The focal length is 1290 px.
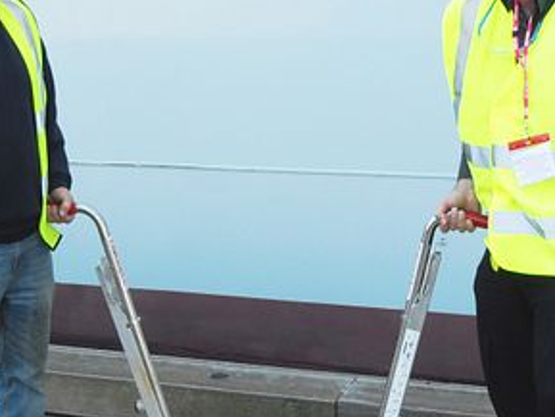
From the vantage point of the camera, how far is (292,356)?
4.44 meters

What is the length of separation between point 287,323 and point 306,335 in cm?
8

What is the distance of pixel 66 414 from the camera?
14.4 feet

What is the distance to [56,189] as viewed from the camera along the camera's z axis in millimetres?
3558

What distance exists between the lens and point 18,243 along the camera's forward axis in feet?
11.1

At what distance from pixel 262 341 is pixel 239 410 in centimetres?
39

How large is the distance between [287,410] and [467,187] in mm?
1181

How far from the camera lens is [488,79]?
3.01 m

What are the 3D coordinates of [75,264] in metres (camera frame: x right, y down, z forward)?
(-0.74, 0.20, 4.76)

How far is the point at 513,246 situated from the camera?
2.99m

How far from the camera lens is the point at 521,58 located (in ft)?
9.56

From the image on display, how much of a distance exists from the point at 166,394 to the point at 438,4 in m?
1.53

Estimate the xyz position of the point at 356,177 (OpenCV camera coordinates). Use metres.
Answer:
(0.26, -0.10, 4.23)

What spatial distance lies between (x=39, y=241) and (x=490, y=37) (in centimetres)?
133

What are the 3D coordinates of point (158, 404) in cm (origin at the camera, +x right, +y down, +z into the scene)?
(-32, 53, 355)

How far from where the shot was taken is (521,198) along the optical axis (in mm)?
2960

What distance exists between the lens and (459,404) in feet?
13.0
